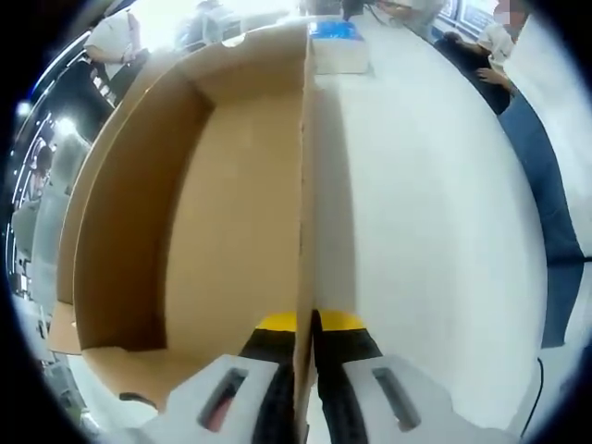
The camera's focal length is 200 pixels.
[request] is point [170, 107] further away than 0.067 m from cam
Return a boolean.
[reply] true
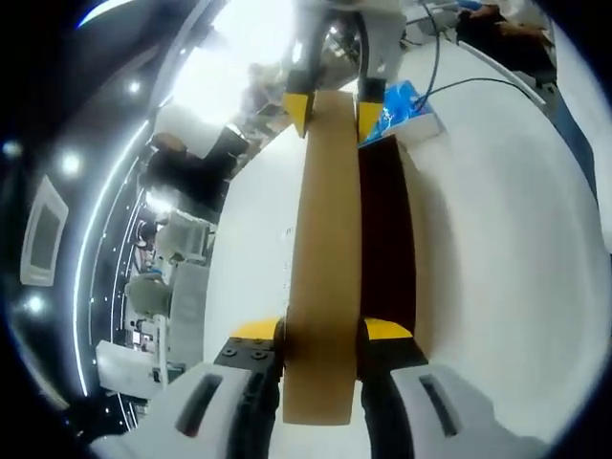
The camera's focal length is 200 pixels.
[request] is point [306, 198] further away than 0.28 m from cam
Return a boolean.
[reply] false
